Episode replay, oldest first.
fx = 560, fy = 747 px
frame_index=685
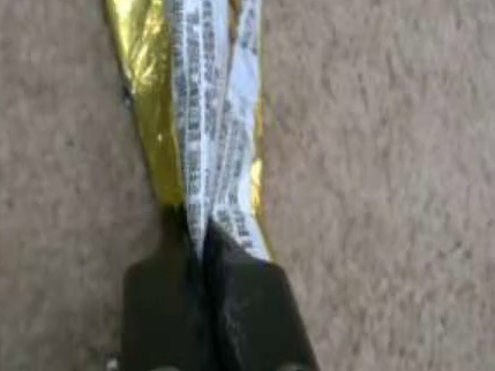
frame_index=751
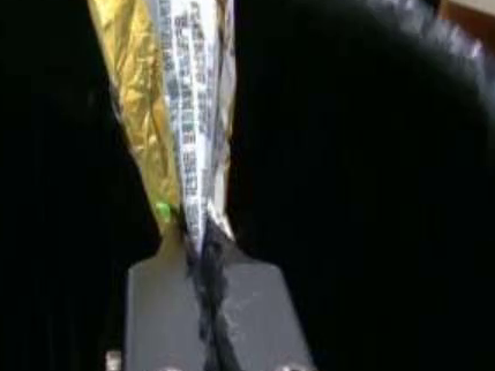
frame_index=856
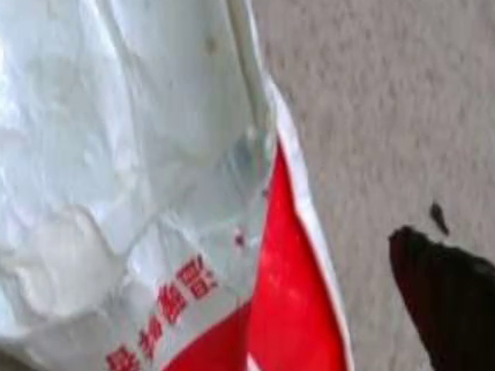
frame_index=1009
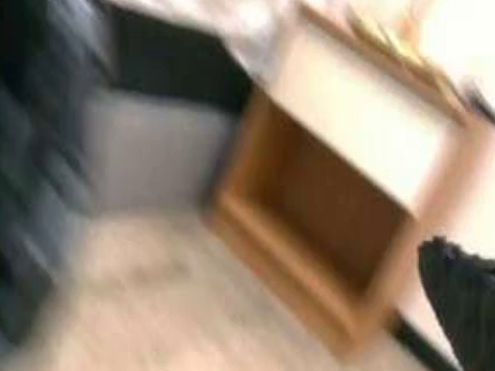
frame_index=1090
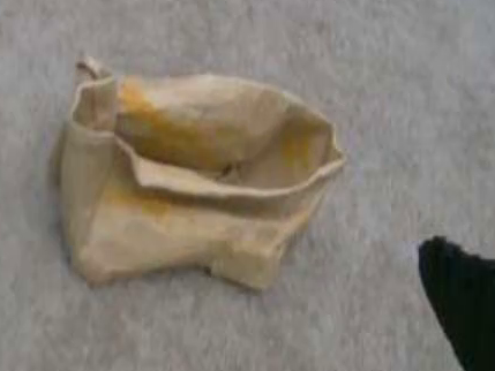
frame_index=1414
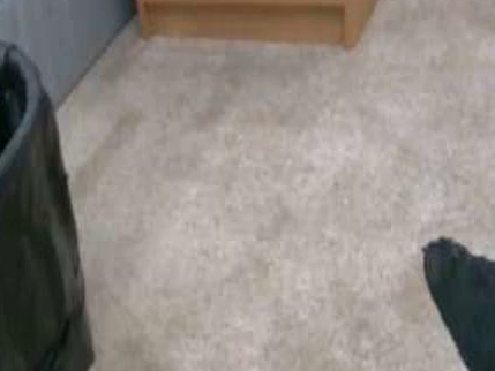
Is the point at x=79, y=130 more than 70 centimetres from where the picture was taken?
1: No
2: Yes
2
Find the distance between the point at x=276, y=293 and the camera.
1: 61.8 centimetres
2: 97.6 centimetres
1
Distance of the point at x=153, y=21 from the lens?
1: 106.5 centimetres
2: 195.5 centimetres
1
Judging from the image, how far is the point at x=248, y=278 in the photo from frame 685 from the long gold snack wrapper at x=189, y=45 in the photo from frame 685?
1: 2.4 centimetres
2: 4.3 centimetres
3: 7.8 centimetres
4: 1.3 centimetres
2
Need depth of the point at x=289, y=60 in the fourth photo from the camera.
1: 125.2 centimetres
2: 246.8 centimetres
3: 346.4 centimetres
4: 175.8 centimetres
1
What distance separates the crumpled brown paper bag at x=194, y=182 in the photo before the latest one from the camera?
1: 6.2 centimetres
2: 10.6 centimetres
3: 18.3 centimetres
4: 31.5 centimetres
4
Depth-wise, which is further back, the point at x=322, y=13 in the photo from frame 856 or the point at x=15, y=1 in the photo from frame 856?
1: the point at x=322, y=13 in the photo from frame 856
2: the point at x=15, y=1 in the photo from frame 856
1
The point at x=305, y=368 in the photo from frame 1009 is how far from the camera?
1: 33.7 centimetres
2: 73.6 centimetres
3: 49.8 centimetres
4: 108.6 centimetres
4
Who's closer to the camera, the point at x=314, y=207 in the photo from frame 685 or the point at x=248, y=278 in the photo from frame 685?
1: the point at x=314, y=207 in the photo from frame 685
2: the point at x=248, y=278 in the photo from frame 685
2
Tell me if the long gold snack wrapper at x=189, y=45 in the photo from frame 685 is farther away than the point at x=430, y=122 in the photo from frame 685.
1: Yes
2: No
2
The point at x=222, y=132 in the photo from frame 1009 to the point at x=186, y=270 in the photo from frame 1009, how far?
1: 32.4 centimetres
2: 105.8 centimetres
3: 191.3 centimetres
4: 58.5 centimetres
1
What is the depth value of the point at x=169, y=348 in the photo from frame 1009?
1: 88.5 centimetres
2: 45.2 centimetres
1
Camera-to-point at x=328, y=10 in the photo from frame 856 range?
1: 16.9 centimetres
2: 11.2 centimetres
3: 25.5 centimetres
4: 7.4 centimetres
3
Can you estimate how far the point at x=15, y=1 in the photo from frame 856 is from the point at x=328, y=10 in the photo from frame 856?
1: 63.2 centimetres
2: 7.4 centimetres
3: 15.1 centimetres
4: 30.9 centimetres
3
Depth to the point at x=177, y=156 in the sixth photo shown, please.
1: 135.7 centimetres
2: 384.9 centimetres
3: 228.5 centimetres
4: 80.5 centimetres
4
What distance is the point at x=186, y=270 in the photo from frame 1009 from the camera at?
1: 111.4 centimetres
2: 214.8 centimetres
1
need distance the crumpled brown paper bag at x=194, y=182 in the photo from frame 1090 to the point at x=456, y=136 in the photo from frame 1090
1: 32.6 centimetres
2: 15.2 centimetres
1
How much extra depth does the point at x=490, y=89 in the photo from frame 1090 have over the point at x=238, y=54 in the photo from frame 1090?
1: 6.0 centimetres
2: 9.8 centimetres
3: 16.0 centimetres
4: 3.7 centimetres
3
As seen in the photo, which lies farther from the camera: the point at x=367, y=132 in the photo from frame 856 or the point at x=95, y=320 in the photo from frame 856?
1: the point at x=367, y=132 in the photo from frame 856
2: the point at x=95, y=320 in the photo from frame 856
1
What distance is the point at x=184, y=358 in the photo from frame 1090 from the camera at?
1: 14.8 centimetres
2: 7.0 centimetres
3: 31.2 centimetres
3
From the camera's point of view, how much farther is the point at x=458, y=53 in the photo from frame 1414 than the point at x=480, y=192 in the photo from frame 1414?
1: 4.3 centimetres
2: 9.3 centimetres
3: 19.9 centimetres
3
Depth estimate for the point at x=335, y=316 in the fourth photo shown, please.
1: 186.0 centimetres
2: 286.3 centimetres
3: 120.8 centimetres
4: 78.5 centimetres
3
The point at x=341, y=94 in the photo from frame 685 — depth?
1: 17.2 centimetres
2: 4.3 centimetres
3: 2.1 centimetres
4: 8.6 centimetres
1
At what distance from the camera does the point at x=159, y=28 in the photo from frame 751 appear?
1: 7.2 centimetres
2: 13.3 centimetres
2
